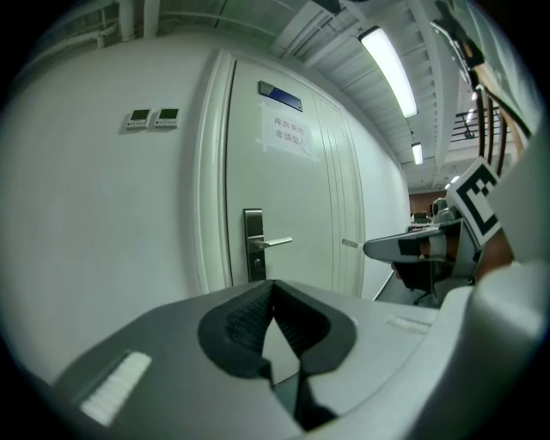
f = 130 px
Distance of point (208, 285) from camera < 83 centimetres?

Yes.

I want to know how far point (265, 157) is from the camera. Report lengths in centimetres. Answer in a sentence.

Measured from the camera, point (265, 157) is 48.8 centimetres away.

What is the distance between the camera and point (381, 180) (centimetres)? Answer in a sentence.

Point (381, 180) sits 121.1 centimetres from the camera.

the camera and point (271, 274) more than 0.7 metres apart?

No.

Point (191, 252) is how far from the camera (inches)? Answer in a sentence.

The distance between the lens and point (191, 252) is 13.9 inches.

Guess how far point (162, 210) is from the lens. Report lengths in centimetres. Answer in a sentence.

Point (162, 210) has a depth from the camera of 31.9 centimetres.

